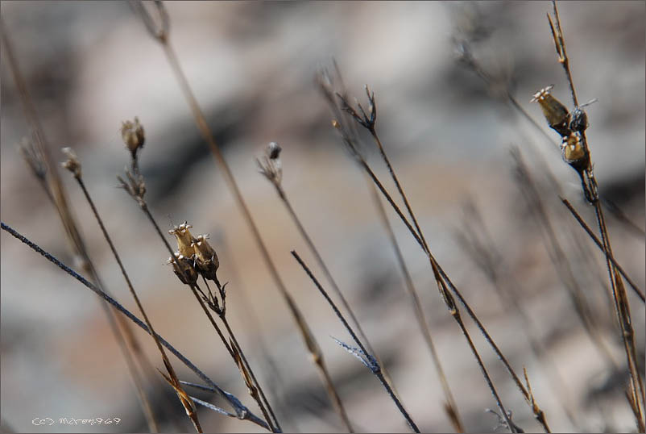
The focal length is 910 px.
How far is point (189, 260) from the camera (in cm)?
15.8
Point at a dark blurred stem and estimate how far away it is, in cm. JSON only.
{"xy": [142, 311], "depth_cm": 15.3}
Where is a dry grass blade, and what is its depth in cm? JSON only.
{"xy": [361, 345], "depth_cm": 15.8}
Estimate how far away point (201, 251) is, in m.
0.16
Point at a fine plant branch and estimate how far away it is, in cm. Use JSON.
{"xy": [444, 277], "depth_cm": 16.3}
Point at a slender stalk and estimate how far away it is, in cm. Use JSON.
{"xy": [231, 182], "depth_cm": 17.5}
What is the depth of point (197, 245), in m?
0.16
